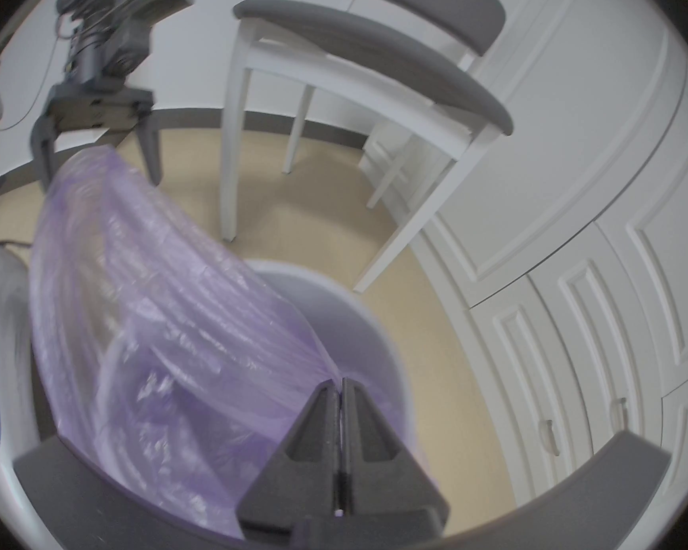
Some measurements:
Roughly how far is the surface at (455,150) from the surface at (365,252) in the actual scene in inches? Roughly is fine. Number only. 15
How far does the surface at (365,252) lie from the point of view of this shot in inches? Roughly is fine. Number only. 23
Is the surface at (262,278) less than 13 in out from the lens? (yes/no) Yes
